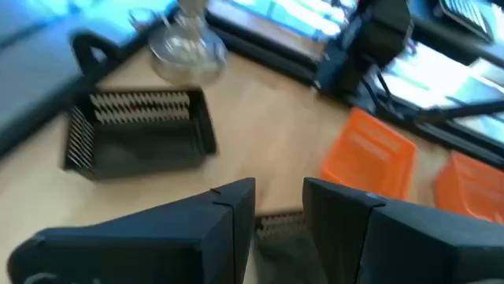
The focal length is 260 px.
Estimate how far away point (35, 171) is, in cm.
31.3
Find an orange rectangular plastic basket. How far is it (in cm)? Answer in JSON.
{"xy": [368, 164], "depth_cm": 45.6}
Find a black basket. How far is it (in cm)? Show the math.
Pixel: (140, 131)
Opposite edges: (138, 90), (140, 172)
Size in the image = sqrt((140 - 138)^2 + (172 - 90)^2) = 82 px
Actual size: about 11.6 cm
Depth = focal length * actual size / size in the image = 260 * 11.6 / 82 = 36.8 cm
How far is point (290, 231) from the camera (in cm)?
33.7
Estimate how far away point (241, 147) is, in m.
0.43
